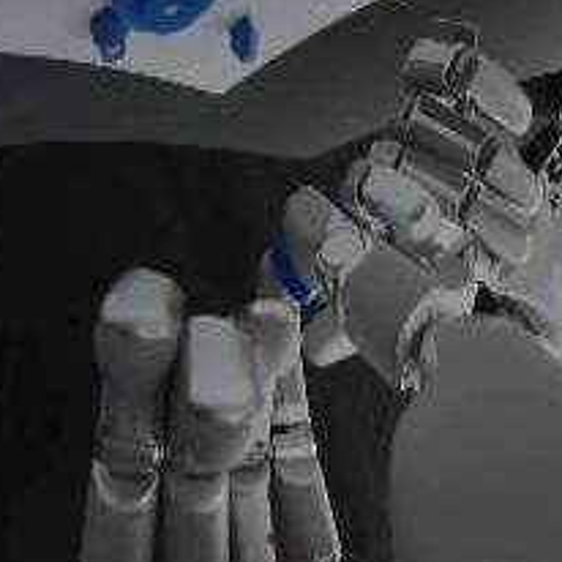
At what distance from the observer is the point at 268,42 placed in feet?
0.959

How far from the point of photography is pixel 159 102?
0.331 metres

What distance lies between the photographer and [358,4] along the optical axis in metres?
0.267

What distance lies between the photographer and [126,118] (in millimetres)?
333

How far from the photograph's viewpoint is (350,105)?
53.0 cm

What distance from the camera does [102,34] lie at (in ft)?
0.616

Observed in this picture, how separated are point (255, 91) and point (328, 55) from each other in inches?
3.30

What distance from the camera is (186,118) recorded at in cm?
39.1

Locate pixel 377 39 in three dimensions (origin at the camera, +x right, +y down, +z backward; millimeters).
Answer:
(90, -199, -342)

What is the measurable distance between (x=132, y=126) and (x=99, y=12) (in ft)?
0.573

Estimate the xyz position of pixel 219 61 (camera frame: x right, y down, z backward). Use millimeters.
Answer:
(-54, -148, -296)

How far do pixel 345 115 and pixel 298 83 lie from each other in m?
0.190

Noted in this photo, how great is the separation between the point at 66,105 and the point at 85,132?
55 mm

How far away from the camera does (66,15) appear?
6.85 inches

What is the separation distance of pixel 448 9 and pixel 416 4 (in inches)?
1.77

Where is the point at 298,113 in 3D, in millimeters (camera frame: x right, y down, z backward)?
(21, -188, -502)

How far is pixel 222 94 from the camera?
1.201ft
